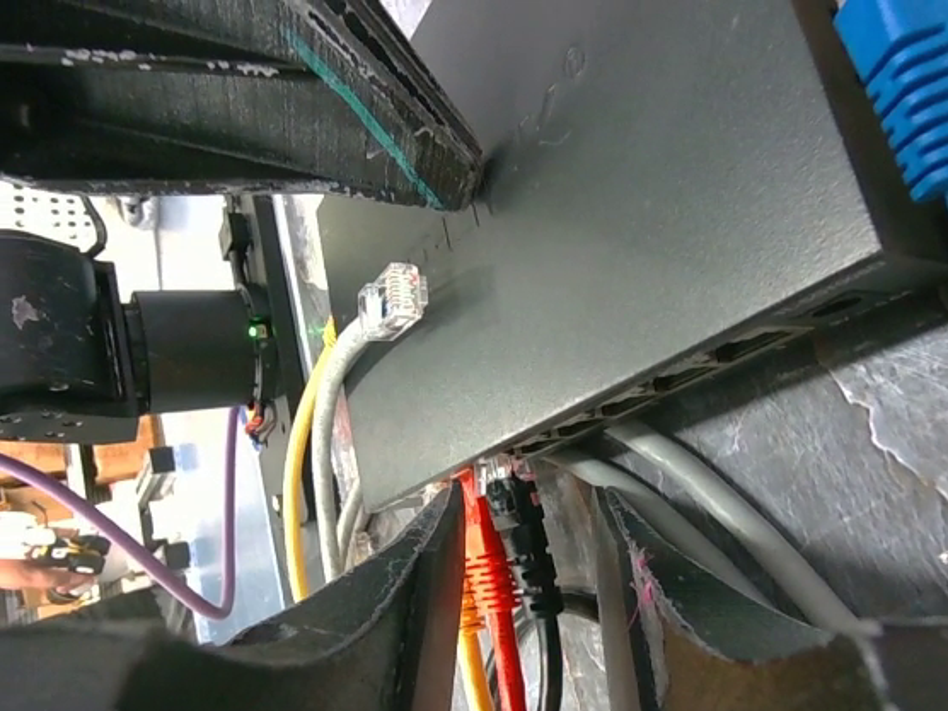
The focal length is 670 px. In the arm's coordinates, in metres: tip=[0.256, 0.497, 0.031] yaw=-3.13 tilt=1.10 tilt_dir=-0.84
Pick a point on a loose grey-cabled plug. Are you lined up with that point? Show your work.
Loose grey-cabled plug: pixel (389, 294)
Spot straight below the gripper: (530, 503)
Gap right in the image ≈ -0.024 m
Gap up in the image ≈ 0.046 m
Image right, in the arm's axes = (cos(yaw), sin(yaw)) = (cos(-3.13), sin(-3.13)) = (-1.000, -0.012)
Image up, in the arm's axes = (-sin(yaw), cos(yaw)) = (0.012, -1.000)
Move = gap right × image right + gap up × image up = -0.024 × (-1.000, -0.012) + 0.046 × (0.012, -1.000) = (0.025, -0.046) m
New position = tip + move = (0.256, 0.497) + (0.025, -0.046) = (0.281, 0.451) m
Length of the move = √(0.025² + (-0.046)²) = 0.052 m
Lined up (within 0.02 m)? 0.052 ≥ 0.02, so no
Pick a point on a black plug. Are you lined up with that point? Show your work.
Black plug: pixel (520, 512)
Spot straight below the gripper: (530, 503)
Gap right in the image ≈ -0.002 m
Gap up in the image ≈ -0.002 m
Image right, in the arm's axes = (cos(yaw), sin(yaw)) = (cos(-3.13), sin(-3.13)) = (-1.000, -0.012)
Image up, in the arm's axes = (-sin(yaw), cos(yaw)) = (0.012, -1.000)
Move = gap right × image right + gap up × image up = -0.002 × (-1.000, -0.012) + (-0.002) × (0.012, -1.000) = (0.002, 0.002) m
New position = tip + move = (0.256, 0.497) + (0.002, 0.002) = (0.258, 0.499) m
Length of the move = √(0.002² + 0.002²) = 0.003 m
Lined up (within 0.02 m)? 0.003 < 0.02, so yes
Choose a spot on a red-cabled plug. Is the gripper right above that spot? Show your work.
Red-cabled plug: pixel (486, 589)
Spot straight below the gripper: (530, 503)
Gap right in the image ≈ -0.011 m
Gap up in the image ≈ -0.022 m
Image right, in the arm's axes = (cos(yaw), sin(yaw)) = (cos(-3.13), sin(-3.13)) = (-1.000, -0.012)
Image up, in the arm's axes = (-sin(yaw), cos(yaw)) = (0.012, -1.000)
Move = gap right × image right + gap up × image up = -0.011 × (-1.000, -0.012) + (-0.022) × (0.012, -1.000) = (0.011, 0.022) m
New position = tip + move = (0.256, 0.497) + (0.011, 0.022) = (0.267, 0.519) m
Length of the move = √(0.011² + 0.022²) = 0.025 m
Lined up (within 0.02 m)? 0.025 ≥ 0.02, so no
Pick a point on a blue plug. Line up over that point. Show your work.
Blue plug: pixel (926, 86)
Spot straight below the gripper: (530, 503)
Gap right in the image ≈ 0.086 m
Gap up in the image ≈ 0.062 m
Image right, in the arm's axes = (cos(yaw), sin(yaw)) = (cos(-3.13), sin(-3.13)) = (-1.000, -0.012)
Image up, in the arm's axes = (-sin(yaw), cos(yaw)) = (0.012, -1.000)
Move = gap right × image right + gap up × image up = 0.086 × (-1.000, -0.012) + 0.062 × (0.012, -1.000) = (-0.085, -0.063) m
New position = tip + move = (0.256, 0.497) + (-0.085, -0.063) = (0.171, 0.434) m
Length of the move = √((-0.085)² + (-0.063)²) = 0.106 m
Lined up already (within 0.02 m)? 0.106 ≥ 0.02, so no
